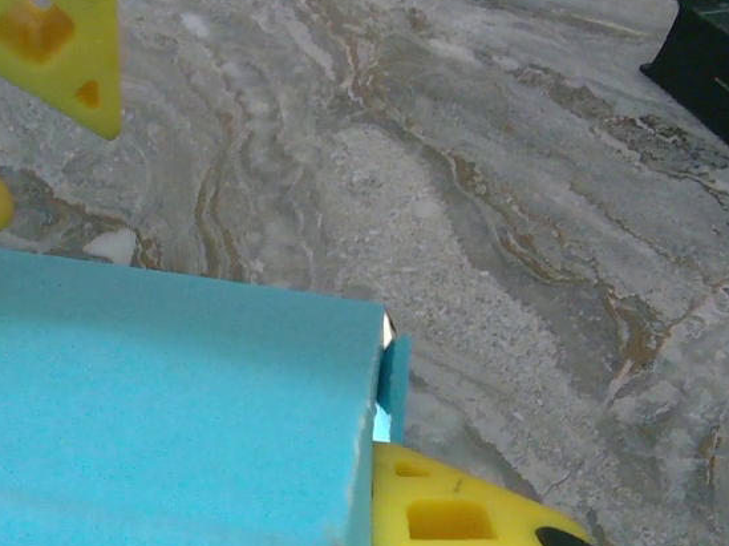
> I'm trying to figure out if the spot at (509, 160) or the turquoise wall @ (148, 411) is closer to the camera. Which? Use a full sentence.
Comparing the spot at (509, 160) with the turquoise wall @ (148, 411), the nearer to the camera is the turquoise wall @ (148, 411).
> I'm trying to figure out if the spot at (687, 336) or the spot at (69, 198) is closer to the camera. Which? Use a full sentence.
Comparing the spot at (687, 336) with the spot at (69, 198), the nearer to the camera is the spot at (687, 336).
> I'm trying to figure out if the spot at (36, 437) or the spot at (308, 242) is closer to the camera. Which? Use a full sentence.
Comparing the spot at (36, 437) with the spot at (308, 242), the nearer to the camera is the spot at (36, 437).
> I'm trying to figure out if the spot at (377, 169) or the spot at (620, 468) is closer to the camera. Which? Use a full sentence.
Comparing the spot at (377, 169) with the spot at (620, 468), the nearer to the camera is the spot at (620, 468).
